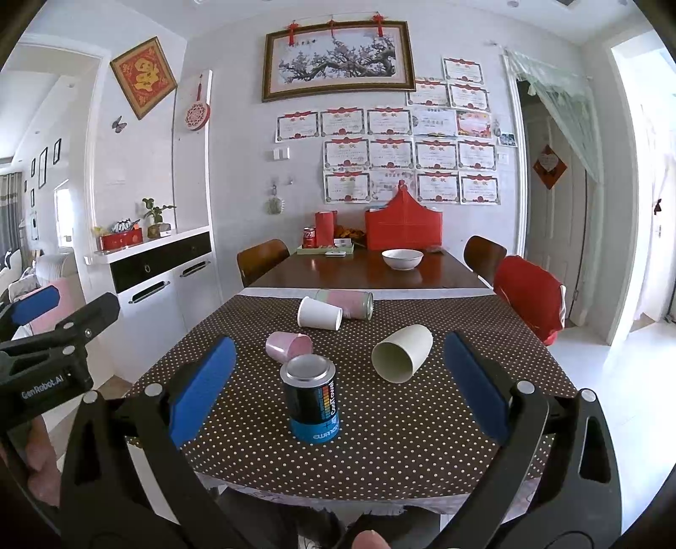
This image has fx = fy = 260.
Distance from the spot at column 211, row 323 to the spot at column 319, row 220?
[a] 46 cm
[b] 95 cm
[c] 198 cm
[b]

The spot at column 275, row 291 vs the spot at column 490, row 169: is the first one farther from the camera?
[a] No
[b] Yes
[a]

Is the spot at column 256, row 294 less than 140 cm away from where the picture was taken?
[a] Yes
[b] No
[a]

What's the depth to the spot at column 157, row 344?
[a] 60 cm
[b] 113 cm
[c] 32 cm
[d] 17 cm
[b]

